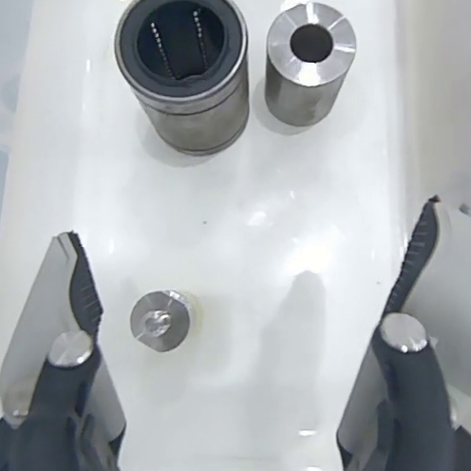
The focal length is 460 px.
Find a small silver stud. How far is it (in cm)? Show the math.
Pixel: (160, 319)
Endpoints: (130, 321), (195, 321)
Span in pixels = 195 - 130 = 65 px
Real span ~ 2.7 cm
Distance from the camera = focal length * real span / span in pixels = 460 * 2.7 / 65 = 19.1 cm
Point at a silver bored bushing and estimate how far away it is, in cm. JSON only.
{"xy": [310, 64], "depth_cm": 19.2}
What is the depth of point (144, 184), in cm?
23.9
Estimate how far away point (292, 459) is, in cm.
22.3
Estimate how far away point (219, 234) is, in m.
0.24
